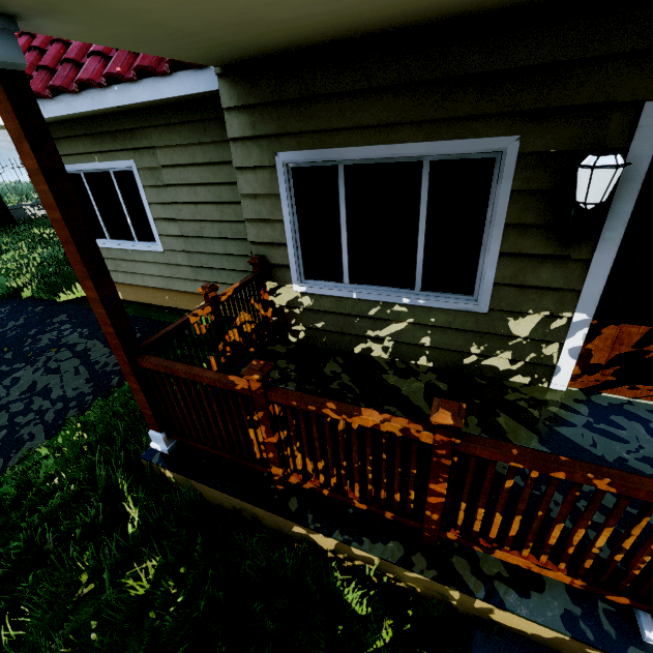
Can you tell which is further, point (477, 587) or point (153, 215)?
point (153, 215)

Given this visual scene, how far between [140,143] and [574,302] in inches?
222

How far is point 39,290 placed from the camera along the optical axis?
727 centimetres

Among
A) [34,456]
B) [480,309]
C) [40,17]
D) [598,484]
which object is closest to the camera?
[598,484]

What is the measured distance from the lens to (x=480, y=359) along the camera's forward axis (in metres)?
3.27

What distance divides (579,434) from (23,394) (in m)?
6.11

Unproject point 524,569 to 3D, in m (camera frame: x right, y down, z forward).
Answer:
(1.12, 1.37, 1.88)

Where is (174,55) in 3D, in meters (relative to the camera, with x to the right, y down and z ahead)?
(-1.10, -1.96, 2.38)

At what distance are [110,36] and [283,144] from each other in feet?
4.61

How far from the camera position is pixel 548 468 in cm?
142

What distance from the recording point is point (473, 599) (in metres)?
1.82

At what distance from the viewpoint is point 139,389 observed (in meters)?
2.49

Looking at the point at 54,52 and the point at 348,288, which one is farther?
the point at 54,52

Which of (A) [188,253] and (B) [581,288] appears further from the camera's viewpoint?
(A) [188,253]

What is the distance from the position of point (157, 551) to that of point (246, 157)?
3332 mm

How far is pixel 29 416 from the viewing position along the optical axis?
12.7 ft

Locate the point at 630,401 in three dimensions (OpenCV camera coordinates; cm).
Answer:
(266, 65, 290)

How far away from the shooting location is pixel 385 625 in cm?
203

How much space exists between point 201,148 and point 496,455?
15.7 ft

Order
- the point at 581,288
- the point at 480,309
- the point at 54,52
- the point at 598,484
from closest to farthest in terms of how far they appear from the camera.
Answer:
1. the point at 598,484
2. the point at 581,288
3. the point at 480,309
4. the point at 54,52

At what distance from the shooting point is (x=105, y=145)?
16.4 feet

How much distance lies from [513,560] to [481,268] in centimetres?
209

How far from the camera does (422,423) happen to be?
1.65 metres
